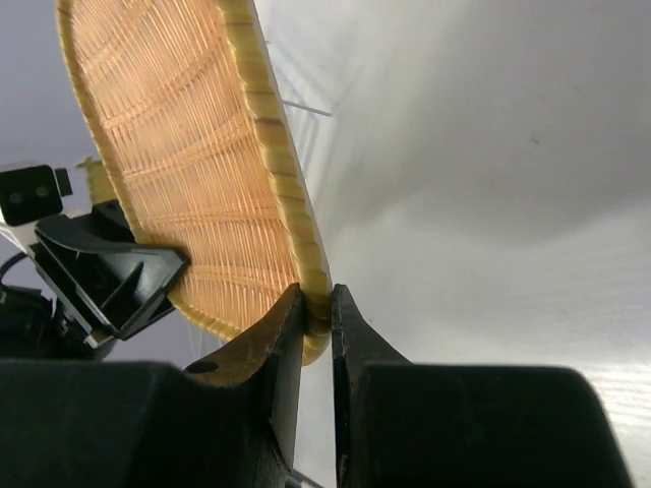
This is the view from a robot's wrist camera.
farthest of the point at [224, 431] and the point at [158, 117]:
point at [158, 117]
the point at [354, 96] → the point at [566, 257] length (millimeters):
228
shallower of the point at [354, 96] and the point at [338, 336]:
point at [338, 336]
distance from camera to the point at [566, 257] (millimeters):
186
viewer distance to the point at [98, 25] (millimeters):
207
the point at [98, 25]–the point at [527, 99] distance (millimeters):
224
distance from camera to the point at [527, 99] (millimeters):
198
